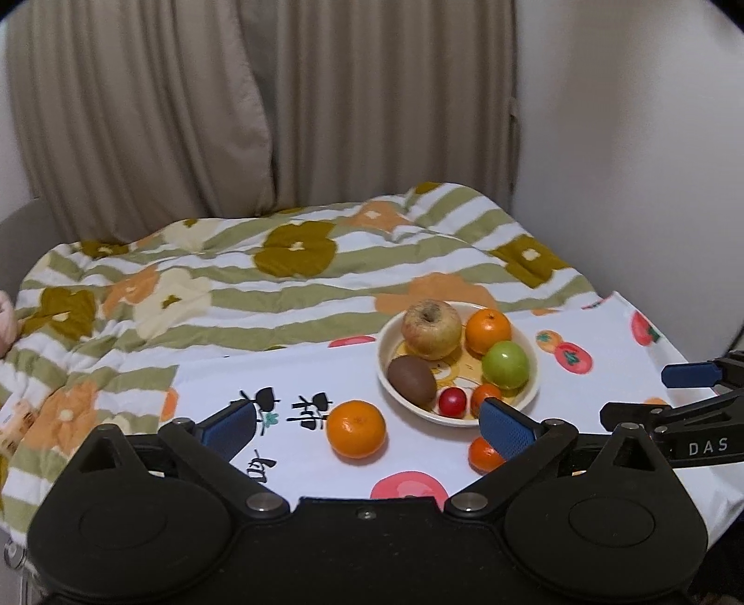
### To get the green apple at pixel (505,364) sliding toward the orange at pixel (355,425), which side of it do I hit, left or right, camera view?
right

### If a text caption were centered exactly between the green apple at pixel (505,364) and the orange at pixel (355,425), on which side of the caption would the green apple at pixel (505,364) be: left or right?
right

